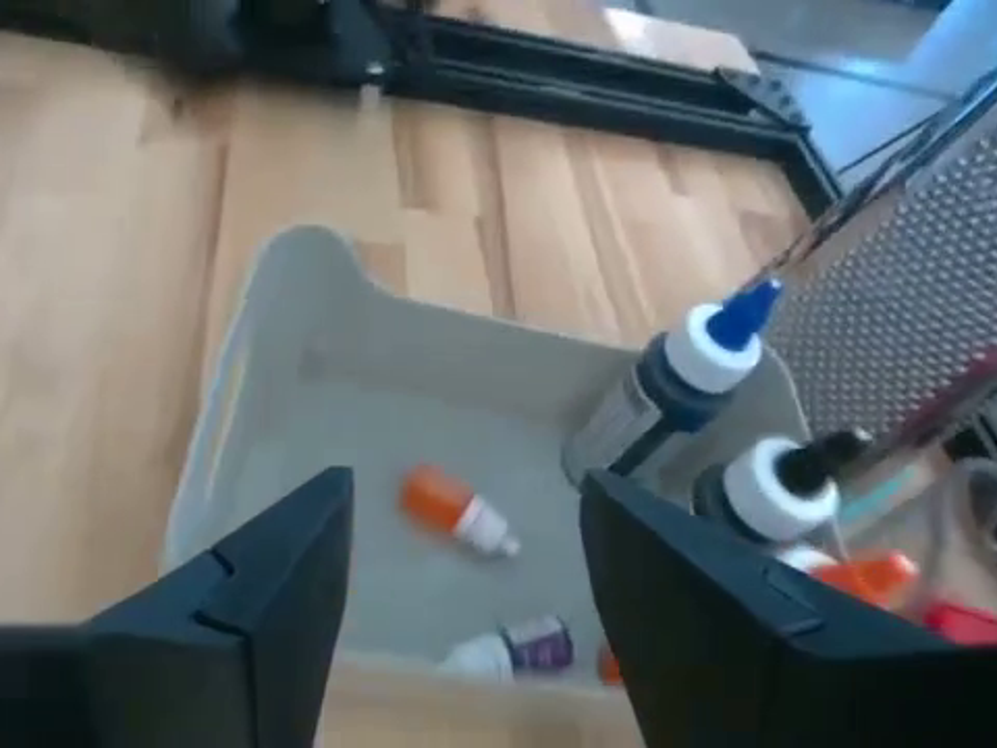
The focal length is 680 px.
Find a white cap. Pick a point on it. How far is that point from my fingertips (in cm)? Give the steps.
Where the fingertips would meet: pixel (484, 493), depth ≈ 10.9 cm
White cap: pixel (711, 366), depth ≈ 21.5 cm
Ahead = object depth - fingertip depth = 21.5 - 10.9 = 10.6 cm
Right of the fingertips ≈ 8.3 cm
Down from the fingertips ≈ -2.2 cm
Distance = sqrt(ahead^2 + right^2 + down^2) = sqrt(10.6^2 + 8.3^2 + (-2.2)^2) = 13.6 cm
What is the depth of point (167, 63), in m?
0.39
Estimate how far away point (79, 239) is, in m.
0.30
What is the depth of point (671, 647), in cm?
7.6
